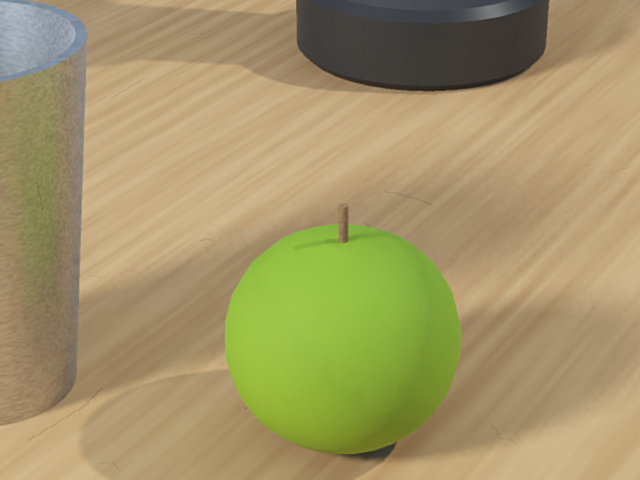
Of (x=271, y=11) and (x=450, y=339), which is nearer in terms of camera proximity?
(x=450, y=339)

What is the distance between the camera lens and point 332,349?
373mm

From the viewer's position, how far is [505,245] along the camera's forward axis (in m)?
0.51

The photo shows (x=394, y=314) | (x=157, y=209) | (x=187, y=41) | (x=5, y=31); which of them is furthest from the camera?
(x=187, y=41)

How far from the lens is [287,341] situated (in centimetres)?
37.6

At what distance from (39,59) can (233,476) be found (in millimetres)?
125

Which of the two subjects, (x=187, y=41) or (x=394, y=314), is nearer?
(x=394, y=314)

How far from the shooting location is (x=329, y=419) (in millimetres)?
379

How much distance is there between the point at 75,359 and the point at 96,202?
118 millimetres

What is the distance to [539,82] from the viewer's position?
64.3cm

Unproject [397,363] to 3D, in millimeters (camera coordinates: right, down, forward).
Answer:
(19, 30, 376)

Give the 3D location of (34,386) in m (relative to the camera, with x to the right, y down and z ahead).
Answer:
(-0.078, 0.040, 0.417)

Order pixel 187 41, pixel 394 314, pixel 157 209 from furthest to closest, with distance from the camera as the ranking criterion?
pixel 187 41 → pixel 157 209 → pixel 394 314

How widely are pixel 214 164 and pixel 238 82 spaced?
83mm

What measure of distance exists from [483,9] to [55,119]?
0.922 ft

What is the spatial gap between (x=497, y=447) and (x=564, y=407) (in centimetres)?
2.8

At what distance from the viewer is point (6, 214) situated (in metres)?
0.38

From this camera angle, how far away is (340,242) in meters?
0.39

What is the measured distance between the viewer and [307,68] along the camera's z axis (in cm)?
65.7

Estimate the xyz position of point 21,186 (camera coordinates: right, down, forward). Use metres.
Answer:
(-0.075, -0.013, 0.383)

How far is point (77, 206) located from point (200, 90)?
0.23 meters

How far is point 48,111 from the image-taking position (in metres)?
0.38

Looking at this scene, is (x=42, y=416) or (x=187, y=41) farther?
(x=187, y=41)
